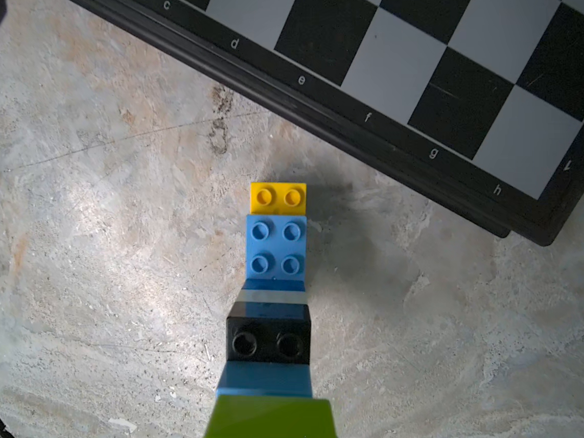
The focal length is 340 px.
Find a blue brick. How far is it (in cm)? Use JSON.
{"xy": [276, 233], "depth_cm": 16.7}
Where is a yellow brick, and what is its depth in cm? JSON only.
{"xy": [276, 199], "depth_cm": 18.1}
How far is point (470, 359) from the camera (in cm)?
25.1
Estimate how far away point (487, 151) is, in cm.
19.9
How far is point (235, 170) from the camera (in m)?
0.23
